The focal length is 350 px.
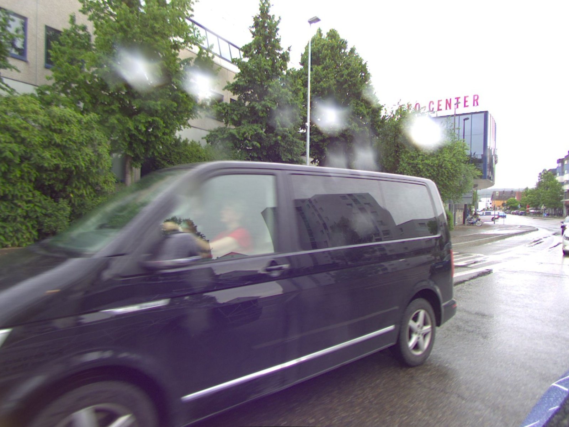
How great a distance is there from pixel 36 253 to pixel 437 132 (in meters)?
28.4

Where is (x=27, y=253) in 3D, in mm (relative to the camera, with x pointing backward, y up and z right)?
(-2318, -257, -1702)

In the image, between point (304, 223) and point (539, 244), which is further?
point (539, 244)

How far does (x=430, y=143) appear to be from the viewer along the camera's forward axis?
2680 cm

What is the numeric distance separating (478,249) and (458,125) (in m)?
17.5

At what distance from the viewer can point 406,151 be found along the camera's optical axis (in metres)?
27.4

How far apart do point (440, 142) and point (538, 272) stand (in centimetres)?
1889

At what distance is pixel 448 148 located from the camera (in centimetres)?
2670

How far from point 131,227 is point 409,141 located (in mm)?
29082

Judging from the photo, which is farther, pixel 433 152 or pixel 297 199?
pixel 433 152

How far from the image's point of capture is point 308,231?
8.96 feet

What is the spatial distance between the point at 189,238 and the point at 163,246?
0.43m

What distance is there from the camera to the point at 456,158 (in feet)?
80.7

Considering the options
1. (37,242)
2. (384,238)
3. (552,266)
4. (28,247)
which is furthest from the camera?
(552,266)

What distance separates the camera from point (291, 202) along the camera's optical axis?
8.87 ft

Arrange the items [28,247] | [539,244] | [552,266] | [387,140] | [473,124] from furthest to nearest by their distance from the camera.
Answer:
[473,124] → [387,140] → [539,244] → [552,266] → [28,247]

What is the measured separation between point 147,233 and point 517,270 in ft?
33.7

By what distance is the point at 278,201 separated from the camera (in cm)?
264

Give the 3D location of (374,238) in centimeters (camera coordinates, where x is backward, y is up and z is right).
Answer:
(-313, -21, 79)

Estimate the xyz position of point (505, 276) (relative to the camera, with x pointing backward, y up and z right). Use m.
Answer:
(-8.64, -1.46, 5.34)

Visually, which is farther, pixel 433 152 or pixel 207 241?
pixel 433 152

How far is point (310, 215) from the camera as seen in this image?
8.68 feet

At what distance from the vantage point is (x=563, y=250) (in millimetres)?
14840
